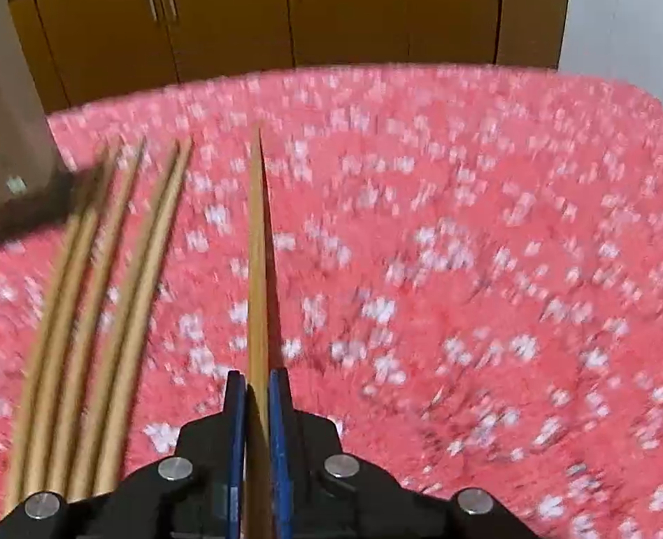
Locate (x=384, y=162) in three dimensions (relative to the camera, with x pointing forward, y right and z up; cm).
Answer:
(25.2, 3.3, 6.3)

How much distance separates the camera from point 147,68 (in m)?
1.176

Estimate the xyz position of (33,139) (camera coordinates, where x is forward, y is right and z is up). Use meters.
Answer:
(0.185, -0.158, 0.072)

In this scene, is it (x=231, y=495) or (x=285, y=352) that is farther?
(x=285, y=352)

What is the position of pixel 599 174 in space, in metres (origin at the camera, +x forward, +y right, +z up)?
(0.259, 0.194, 0.066)

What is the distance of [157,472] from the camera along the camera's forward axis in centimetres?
7.2

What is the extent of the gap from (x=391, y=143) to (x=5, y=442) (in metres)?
0.266

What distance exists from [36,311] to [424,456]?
0.180 metres

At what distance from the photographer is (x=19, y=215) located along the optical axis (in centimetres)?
20.3

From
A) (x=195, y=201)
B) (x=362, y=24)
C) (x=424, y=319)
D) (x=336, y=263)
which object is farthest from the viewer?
(x=362, y=24)

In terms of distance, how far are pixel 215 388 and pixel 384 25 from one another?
1.458 meters

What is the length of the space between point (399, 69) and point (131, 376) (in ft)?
1.112

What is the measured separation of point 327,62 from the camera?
4.436ft

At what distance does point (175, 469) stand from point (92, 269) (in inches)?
5.91

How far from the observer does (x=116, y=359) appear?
0.505ft

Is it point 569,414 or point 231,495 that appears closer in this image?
point 231,495

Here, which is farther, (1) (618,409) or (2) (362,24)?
(2) (362,24)

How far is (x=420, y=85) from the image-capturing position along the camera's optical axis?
0.337m

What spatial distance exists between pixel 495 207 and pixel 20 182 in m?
0.264

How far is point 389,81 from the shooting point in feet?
1.120

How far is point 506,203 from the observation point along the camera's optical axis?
0.229 m

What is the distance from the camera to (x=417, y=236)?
20.8cm

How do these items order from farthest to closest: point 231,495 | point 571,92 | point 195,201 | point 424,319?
point 571,92 → point 195,201 → point 424,319 → point 231,495
